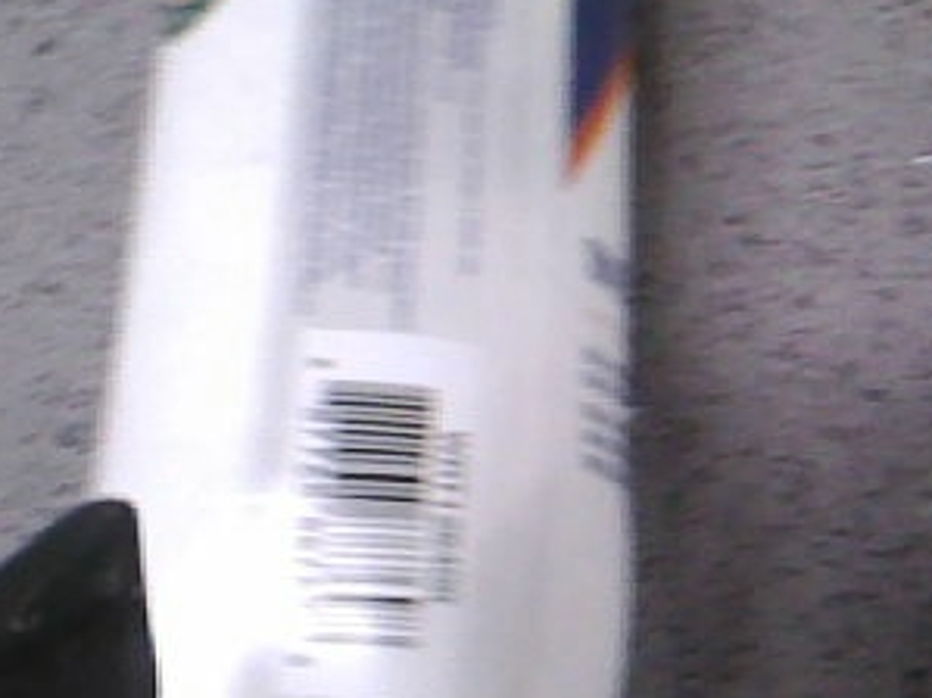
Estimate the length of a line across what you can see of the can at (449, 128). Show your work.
True span ≈ 6.7 cm
Edges: (149, 128), (632, 129)
Span in pixels = √((632 − 149)² + (129 − 128)²) = 483 px
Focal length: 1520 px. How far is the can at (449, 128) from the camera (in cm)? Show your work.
Depth = focal length × true span ÷ span in pixels = 1520 × 6.7 ÷ 483 = 21.1 cm
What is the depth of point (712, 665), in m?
0.23
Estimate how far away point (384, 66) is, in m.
0.20
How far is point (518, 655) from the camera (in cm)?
17.8
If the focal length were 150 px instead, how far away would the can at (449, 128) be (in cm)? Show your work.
Depth = focal length × true span ÷ span in pixels = 150 × 6.7 ÷ 483 = 2.1 cm
